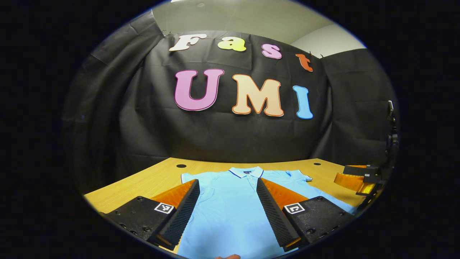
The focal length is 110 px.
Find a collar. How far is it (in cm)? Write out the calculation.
Pixel: (256, 171)
Opposite edges: (230, 172), (263, 171)
Size in pixels = sqrt((263 - 230)**2 + (172 - 171)**2) = 33 px
Physical size ~ 15.1 cm
Distance from the camera = focal length * physical size / size in pixels = 110 * 15.1 / 33 = 50.3 cm
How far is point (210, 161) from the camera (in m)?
0.67
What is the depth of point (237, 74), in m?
0.65
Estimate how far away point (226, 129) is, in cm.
66.0
